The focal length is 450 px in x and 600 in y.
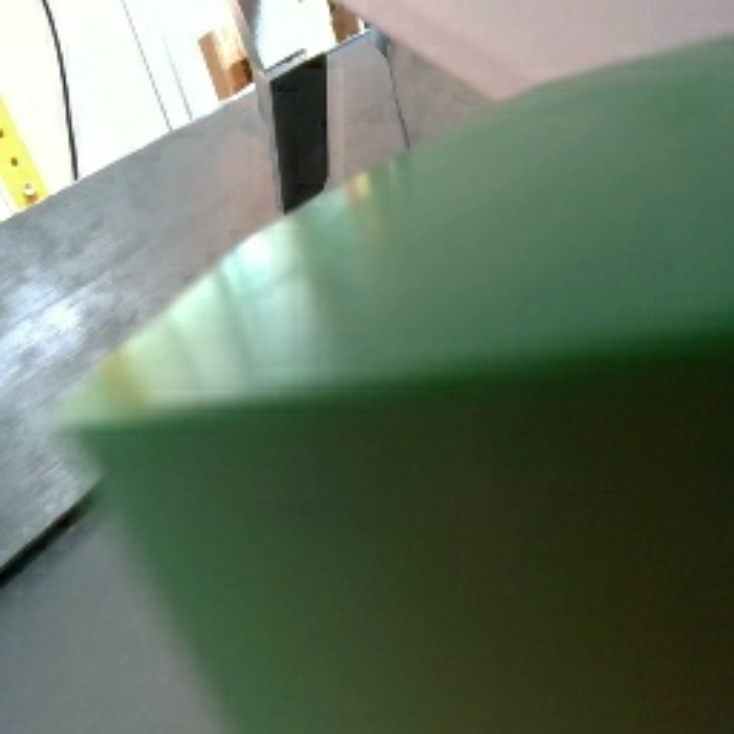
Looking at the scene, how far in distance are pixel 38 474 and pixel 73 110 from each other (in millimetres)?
319

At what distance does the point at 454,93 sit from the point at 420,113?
51 millimetres

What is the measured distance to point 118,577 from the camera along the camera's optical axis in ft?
0.854

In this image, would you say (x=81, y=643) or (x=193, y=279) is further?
(x=193, y=279)

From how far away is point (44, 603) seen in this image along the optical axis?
0.875 ft

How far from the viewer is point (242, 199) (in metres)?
0.445

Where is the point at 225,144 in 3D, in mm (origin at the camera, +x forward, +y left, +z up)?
(465, 139, 176)

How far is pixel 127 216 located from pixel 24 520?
209 mm

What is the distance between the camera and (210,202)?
43.3 cm

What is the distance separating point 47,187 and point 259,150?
0.210 meters

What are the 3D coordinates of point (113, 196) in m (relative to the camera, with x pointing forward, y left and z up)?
(0.408, 0.225, 0.120)

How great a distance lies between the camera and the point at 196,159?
1.472 feet

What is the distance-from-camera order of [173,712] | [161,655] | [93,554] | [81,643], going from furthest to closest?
[93,554]
[81,643]
[161,655]
[173,712]

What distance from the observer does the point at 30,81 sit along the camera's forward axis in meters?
0.451

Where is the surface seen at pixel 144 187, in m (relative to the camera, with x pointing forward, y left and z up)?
(0.421, 0.202, 0.129)

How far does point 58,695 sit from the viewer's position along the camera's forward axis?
0.217 meters

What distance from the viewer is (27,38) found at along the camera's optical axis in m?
0.442

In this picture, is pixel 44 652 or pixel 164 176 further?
pixel 164 176

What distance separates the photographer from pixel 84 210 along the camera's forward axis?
39.6cm

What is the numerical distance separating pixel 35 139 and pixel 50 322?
0.209 meters

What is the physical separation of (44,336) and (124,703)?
0.793 ft

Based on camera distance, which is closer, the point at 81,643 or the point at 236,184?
the point at 81,643

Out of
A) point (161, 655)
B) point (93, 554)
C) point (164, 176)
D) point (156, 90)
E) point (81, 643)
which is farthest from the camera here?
point (156, 90)
